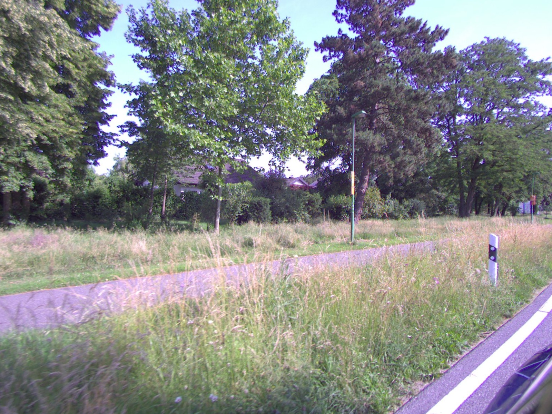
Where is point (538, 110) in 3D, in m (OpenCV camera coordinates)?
(28.43, -10.13, 39.37)

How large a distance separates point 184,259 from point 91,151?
12.8 m

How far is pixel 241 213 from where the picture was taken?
22.9 meters

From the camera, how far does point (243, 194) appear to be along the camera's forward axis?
2158cm

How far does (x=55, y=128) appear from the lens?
13.0 meters

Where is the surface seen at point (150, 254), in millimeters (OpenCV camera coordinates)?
(-3281, 1198, 8709)

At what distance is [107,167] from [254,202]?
45.0m

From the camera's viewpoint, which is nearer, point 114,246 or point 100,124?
point 114,246

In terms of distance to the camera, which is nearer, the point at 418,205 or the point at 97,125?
the point at 97,125

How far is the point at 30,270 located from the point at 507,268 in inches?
374

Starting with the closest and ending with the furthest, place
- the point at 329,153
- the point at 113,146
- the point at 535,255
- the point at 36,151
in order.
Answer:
the point at 535,255 → the point at 36,151 → the point at 113,146 → the point at 329,153

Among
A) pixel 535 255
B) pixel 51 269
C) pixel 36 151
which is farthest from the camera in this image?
pixel 36 151

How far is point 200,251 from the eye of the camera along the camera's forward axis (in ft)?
31.8

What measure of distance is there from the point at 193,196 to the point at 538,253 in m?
23.7

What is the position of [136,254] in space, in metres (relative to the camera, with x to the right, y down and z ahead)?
(-3.67, 1.20, 8.75)

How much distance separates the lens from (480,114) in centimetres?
4083

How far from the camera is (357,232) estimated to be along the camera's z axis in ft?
51.9

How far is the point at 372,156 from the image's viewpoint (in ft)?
67.8

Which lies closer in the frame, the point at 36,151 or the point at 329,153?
the point at 36,151

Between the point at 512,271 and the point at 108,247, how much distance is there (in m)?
9.15

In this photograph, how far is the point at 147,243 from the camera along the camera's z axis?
9.78 m

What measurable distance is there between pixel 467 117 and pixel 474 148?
3589 mm

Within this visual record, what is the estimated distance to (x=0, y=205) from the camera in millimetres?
14535
